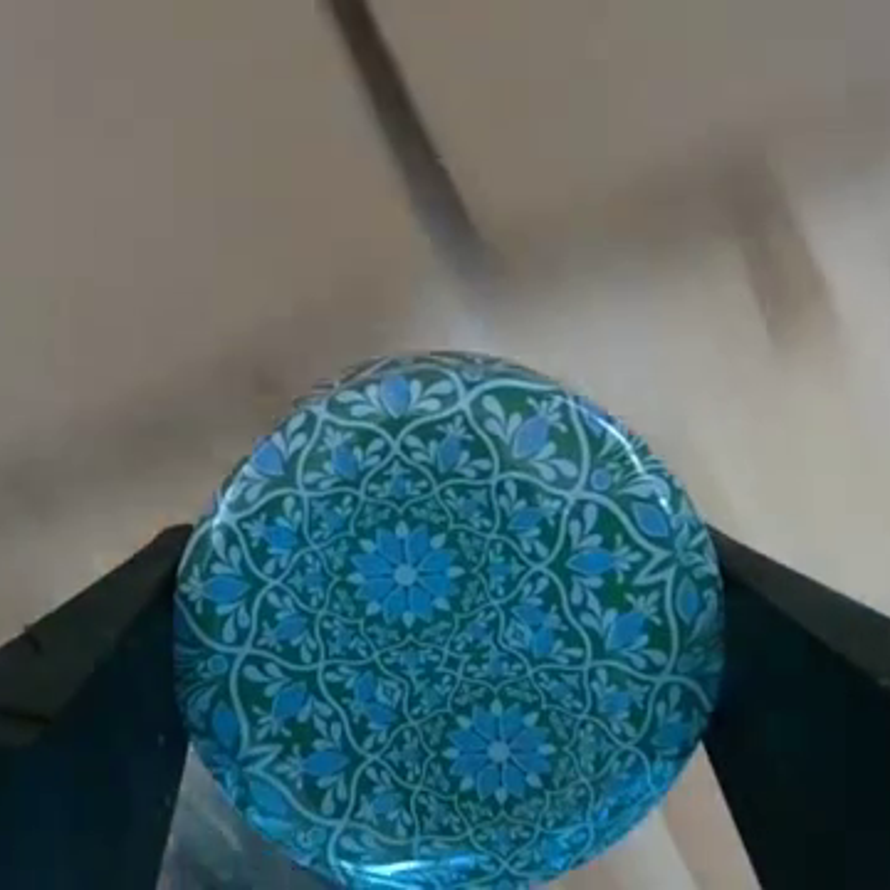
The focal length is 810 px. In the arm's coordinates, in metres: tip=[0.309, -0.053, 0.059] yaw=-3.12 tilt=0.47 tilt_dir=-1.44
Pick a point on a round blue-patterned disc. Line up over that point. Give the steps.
Round blue-patterned disc: at (443, 616)
Where the gripper would land: (443, 586)
Gap right in the image: about -0.001 m
Gap up in the image: about -0.002 m
Image right, in the arm's axes = (cos(yaw), sin(yaw)) = (cos(-3.12), sin(-3.12)) = (-1.000, -0.022)
Image up, in the arm's axes = (-sin(yaw), cos(yaw)) = (0.022, -1.000)
Move = gap right * image right + gap up * image up = -0.001 * (-1.000, -0.022) + (-0.002) * (0.022, -1.000) = (0.001, 0.002) m
New position = tip + move = (0.309, -0.053) + (0.001, 0.002) = (0.310, -0.051) m
Length of the move = sqrt(0.001^2 + 0.002^2) = 0.002 m
Lined up before moving (within 0.02 m)? 0.002 < 0.02, so yes
